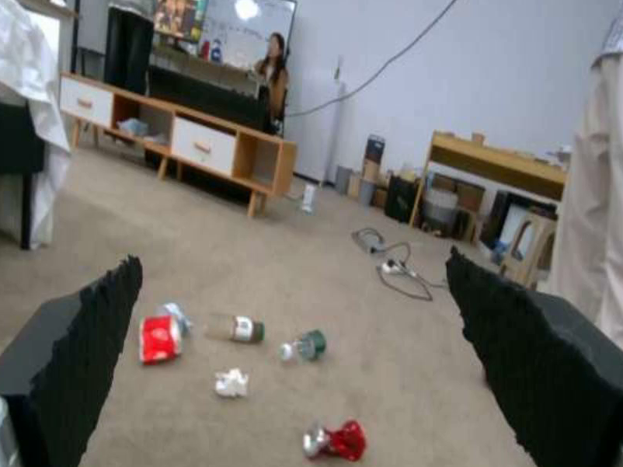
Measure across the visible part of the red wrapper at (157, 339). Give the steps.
Real size ≈ 9.6 cm
Edges: (140, 341), (181, 338)
Apparent size = √((181 - 140)² + (341 - 338)²) = 41 px
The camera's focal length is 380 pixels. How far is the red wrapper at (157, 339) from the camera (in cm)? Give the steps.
Depth = focal length × real size / apparent size = 380 × 9.6 / 41 = 89.0 cm
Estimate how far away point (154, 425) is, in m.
0.715
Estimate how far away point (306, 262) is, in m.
1.875
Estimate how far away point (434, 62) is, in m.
4.495
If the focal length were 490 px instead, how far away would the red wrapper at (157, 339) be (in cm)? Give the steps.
Depth = focal length × real size / apparent size = 490 × 9.6 / 41 = 114.7 cm
